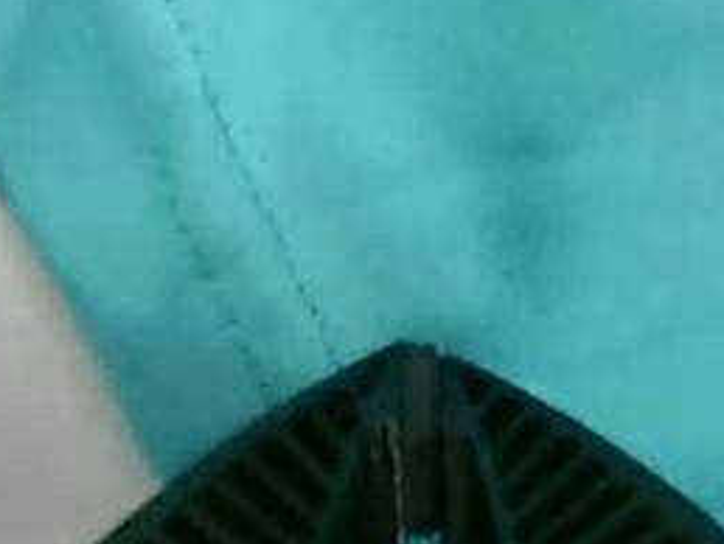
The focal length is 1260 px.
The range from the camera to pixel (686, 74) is 11.0 cm.
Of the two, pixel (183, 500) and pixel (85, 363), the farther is pixel (85, 363).
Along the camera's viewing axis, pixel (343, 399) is 11.5 cm out.
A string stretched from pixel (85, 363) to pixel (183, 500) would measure 2.8 cm.
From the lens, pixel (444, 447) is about 11.0 cm away.
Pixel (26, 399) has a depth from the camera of 12.9 cm.
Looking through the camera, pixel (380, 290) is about 12.0 cm away.
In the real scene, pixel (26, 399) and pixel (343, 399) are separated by 3.4 cm, point to point.
